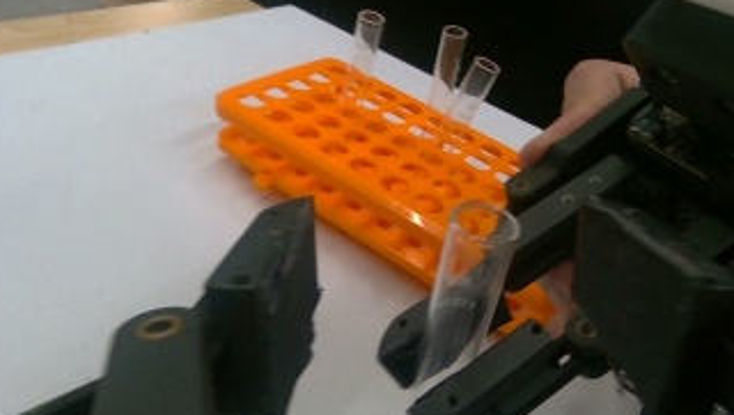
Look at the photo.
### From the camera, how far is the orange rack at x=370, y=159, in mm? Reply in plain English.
The orange rack at x=370, y=159 appears at a camera distance of 299 millimeters.

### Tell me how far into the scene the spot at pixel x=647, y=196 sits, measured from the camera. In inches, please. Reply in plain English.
The z-distance from the camera to the spot at pixel x=647, y=196 is 5.5 inches.

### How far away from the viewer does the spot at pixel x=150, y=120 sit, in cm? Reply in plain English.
In camera coordinates, the spot at pixel x=150, y=120 has a depth of 37.1 centimeters.

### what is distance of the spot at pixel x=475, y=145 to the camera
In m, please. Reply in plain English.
Measured from the camera, the spot at pixel x=475, y=145 is 0.342 meters away.

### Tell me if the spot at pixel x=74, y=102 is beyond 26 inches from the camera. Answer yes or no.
No

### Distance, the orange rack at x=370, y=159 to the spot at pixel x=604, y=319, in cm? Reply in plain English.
Straight-line distance, the orange rack at x=370, y=159 to the spot at pixel x=604, y=319: 22.0 centimeters.

